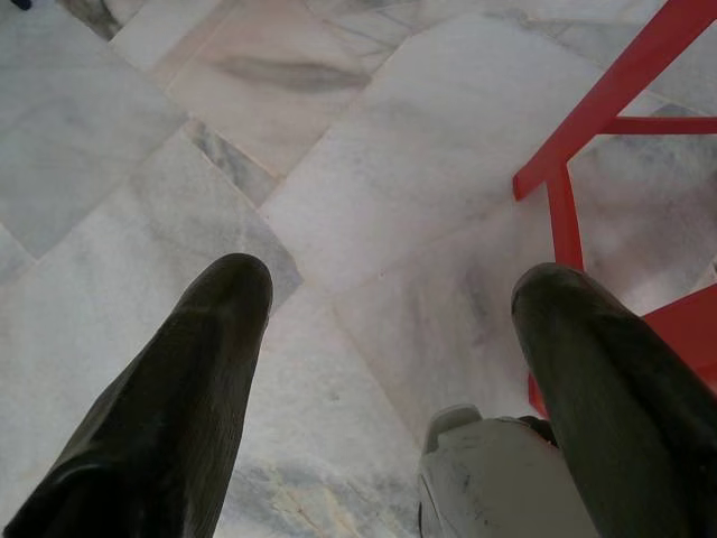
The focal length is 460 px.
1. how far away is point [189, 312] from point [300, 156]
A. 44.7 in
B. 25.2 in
B.
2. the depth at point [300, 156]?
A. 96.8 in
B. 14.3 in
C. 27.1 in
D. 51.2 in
C.
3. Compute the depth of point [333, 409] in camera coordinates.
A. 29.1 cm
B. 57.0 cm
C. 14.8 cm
B.
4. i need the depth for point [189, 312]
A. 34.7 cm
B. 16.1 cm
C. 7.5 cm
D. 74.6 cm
C.
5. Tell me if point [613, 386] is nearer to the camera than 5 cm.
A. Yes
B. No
B.
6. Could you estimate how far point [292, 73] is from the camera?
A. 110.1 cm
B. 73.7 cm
B.
